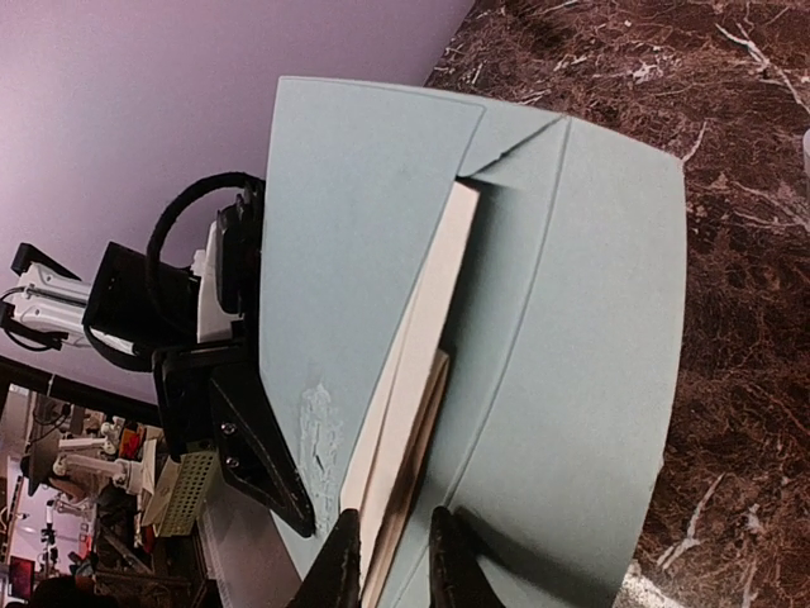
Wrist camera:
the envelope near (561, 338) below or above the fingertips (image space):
Above.
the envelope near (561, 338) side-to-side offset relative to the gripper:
2.5 centimeters right.
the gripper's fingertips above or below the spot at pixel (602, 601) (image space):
Above.
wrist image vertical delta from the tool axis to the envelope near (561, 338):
5.5 centimeters up.
